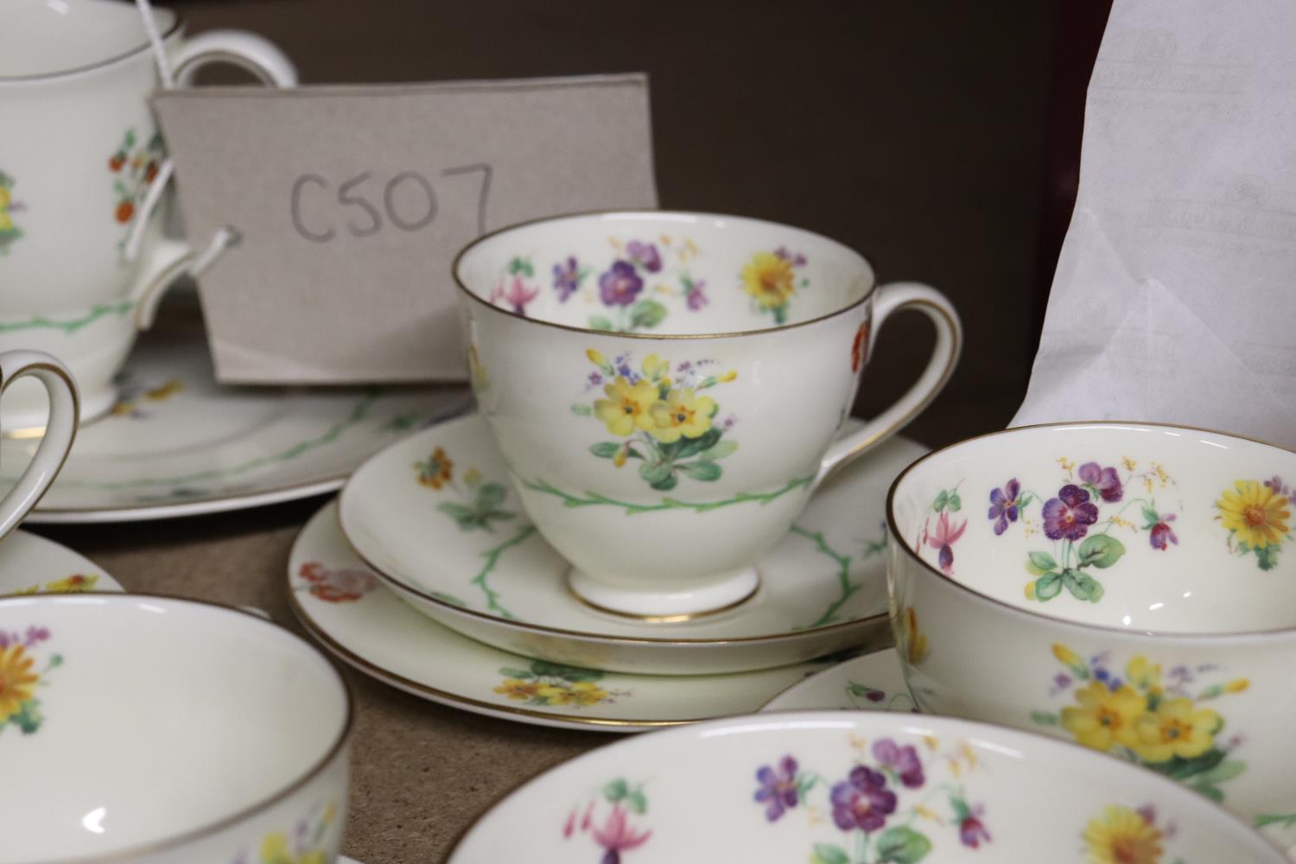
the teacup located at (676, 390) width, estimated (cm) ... 8.7
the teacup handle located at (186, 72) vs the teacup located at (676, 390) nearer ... teacup
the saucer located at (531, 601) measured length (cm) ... 12.5
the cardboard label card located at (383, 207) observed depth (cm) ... 56.8
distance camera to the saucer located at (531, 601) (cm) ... 51.1
